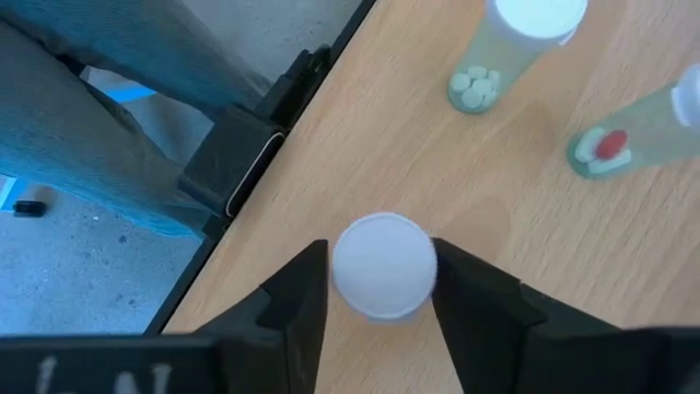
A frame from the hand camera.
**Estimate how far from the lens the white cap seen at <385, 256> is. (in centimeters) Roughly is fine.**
~8 cm

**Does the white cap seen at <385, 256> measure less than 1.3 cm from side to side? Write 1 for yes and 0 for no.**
0

